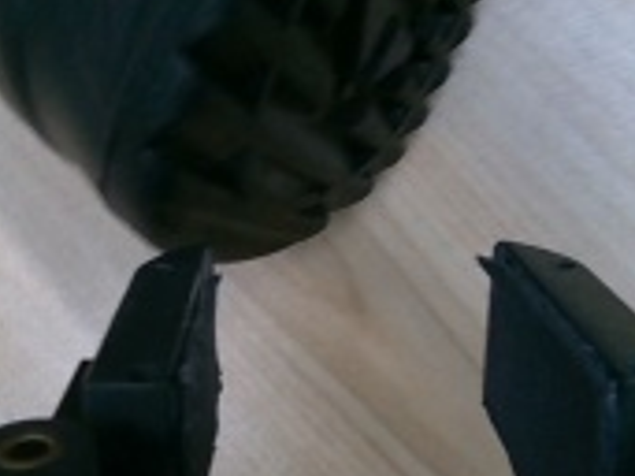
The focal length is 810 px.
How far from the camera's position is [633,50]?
158 mm

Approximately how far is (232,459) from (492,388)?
66 mm

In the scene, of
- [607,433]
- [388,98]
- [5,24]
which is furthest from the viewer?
[388,98]

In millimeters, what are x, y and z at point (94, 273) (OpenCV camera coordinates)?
(-45, 7, 160)

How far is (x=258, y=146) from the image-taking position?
0.334 ft

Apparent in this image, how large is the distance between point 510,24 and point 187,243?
0.091 metres

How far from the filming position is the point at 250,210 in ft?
0.364

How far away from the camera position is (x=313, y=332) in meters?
0.157

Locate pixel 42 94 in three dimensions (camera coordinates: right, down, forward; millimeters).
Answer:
(-34, -17, 98)

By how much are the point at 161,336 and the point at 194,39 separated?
1.15 inches

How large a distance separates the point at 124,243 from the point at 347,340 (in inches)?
1.90

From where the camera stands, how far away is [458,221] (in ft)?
0.516

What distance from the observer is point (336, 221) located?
0.159 meters

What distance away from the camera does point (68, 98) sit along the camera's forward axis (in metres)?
0.093

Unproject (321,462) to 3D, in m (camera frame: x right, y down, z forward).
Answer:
(0.001, 0.044, 0.156)

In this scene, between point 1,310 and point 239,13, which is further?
point 1,310

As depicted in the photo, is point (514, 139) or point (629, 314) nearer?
point (629, 314)

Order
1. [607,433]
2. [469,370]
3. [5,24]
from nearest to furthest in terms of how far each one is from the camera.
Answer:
[607,433]
[5,24]
[469,370]

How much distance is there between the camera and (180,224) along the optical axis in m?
0.100

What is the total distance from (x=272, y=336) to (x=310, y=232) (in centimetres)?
2.7

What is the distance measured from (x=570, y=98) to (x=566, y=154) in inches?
0.43

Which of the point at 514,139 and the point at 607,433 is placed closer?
the point at 607,433

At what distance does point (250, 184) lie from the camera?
10.8 cm
